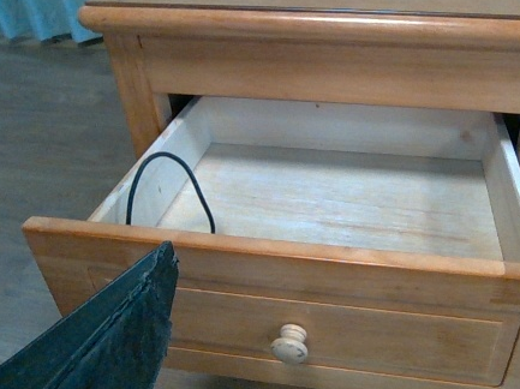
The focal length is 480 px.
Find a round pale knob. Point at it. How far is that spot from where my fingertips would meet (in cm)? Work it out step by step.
Where the fingertips would meet: pixel (363, 253), depth ≈ 10.0 cm
Round pale knob: pixel (290, 347), depth ≈ 31.3 cm
Forward = object depth − fingertip depth = 31.3 − 10.0 = 21.3 cm
Right of the fingertips ≈ -3.2 cm
Down from the fingertips ≈ 11.0 cm
Total distance = √(forward² + right² + down²) = √(21.3² + (-3.2)² + 11.0²) = 24.2 cm
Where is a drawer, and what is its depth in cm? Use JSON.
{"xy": [377, 227], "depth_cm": 46.9}
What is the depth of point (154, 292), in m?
0.090
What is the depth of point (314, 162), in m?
0.560
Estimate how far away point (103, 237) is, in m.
0.311
